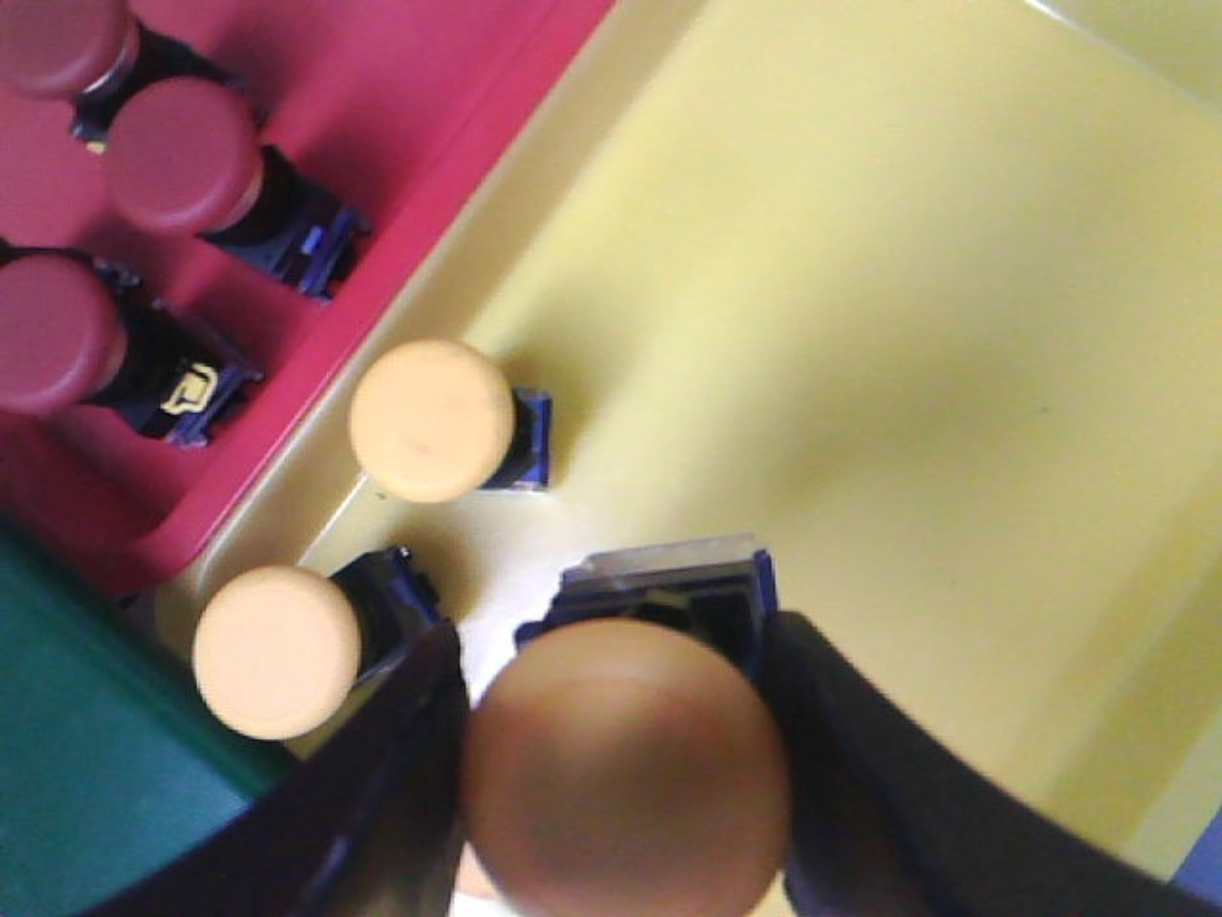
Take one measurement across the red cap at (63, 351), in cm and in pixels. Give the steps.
True span ≈ 3.7 cm
Opposite edges: (63, 256), (63, 407)
Span in the image = 407 − 256 = 151 px
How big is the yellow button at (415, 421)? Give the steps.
True span ≈ 3.8 cm
Opposite edges: (350, 421), (512, 421)
Span in the image = 512 − 350 = 162 px
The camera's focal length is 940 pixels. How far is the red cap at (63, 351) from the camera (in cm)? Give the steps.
Depth = focal length × true span / span in the image = 940 × 3.7 / 151 = 23.0 cm
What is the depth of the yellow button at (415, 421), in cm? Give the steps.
Depth = focal length × true span / span in the image = 940 × 3.8 / 162 = 22.0 cm
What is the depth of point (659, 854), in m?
0.094
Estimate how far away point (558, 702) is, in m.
0.097
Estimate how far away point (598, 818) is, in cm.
9.4
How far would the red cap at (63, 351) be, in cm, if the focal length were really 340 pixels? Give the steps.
Depth = focal length × true span / span in the image = 340 × 3.7 / 151 = 8.3 cm
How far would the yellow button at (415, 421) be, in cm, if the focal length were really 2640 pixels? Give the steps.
Depth = focal length × true span / span in the image = 2640 × 3.8 / 162 = 61.9 cm
